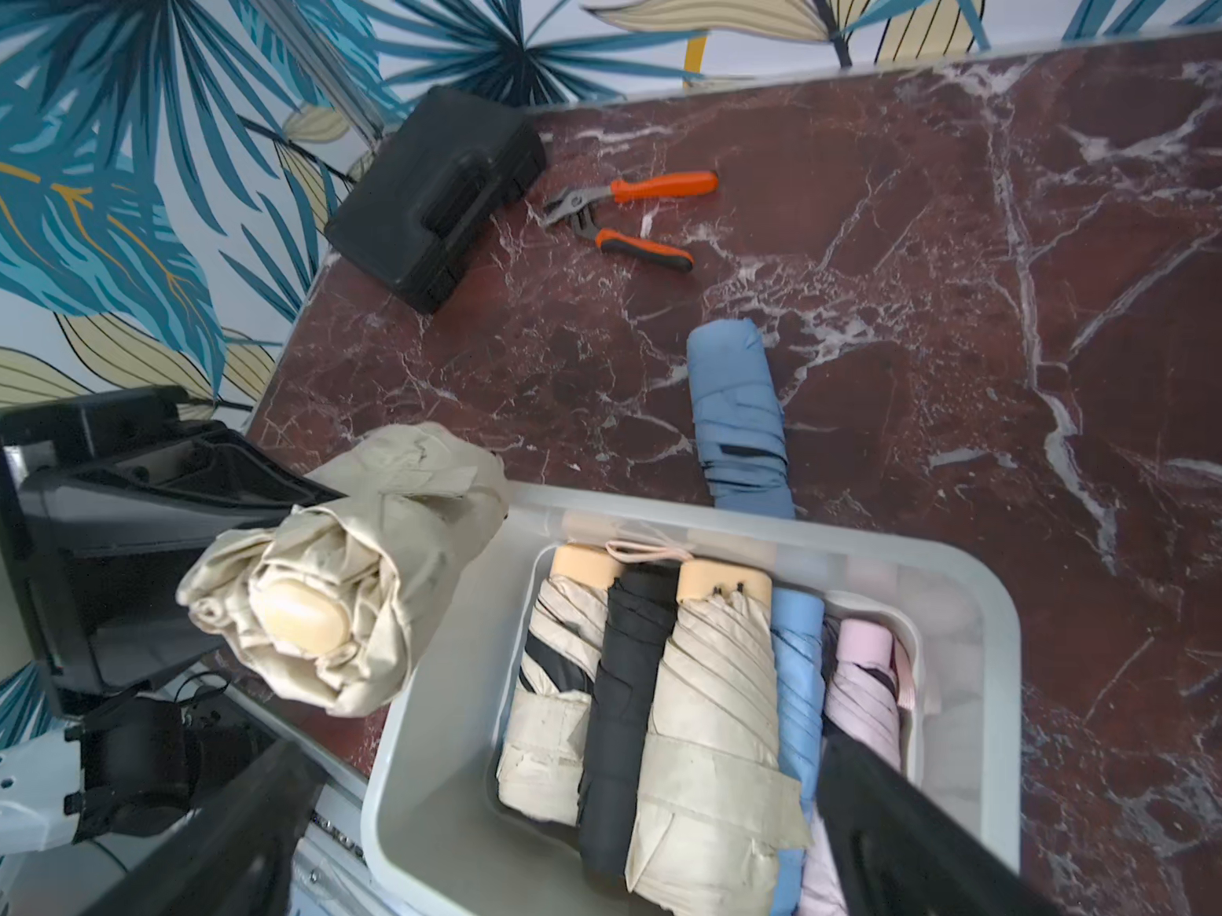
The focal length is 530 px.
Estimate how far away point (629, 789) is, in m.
0.293
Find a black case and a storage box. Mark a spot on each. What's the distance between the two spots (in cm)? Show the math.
Black case: at (435, 196), depth ≈ 59.2 cm
Storage box: at (983, 619), depth ≈ 21.7 cm
Offset in the image plane ≈ 46.4 cm
Depth offset = 59.2 - 21.7 = 37.5 cm
Distance = √(offset in the image plane² + depth offset²) = √(46.4² + 37.5²) = 59.7 cm
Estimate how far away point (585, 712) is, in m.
0.331
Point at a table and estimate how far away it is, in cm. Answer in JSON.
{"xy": [1049, 325], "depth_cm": 37.2}
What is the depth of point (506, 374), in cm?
55.0
